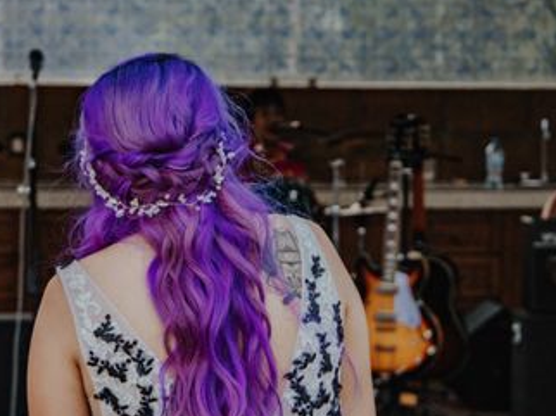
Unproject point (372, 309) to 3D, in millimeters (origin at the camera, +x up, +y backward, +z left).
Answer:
(-431, -7938, -398)

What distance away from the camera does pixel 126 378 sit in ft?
8.42

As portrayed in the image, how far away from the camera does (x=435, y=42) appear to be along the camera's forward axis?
36.2 ft

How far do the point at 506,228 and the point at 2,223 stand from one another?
2814 millimetres

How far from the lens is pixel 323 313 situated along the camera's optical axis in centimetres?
267

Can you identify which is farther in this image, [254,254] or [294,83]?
[294,83]

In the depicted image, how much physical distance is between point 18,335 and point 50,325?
16.7 feet

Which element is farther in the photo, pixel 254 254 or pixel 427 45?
pixel 427 45

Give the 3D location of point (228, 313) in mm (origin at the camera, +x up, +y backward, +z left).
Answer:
(-143, -2555, 67)

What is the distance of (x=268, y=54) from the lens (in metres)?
10.9

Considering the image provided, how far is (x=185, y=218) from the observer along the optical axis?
259 cm

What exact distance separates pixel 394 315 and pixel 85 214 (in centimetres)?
536

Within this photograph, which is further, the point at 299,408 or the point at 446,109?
the point at 446,109

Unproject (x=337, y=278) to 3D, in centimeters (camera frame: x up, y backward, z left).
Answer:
(-10, -272, -9)

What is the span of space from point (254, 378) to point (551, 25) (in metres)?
8.76

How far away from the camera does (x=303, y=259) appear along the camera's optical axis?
2680 millimetres

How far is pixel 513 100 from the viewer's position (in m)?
11.0

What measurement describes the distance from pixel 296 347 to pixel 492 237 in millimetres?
8049

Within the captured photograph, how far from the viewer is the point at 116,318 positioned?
2575 millimetres

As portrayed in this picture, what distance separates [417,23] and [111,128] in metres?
8.57

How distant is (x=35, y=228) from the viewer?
680 centimetres
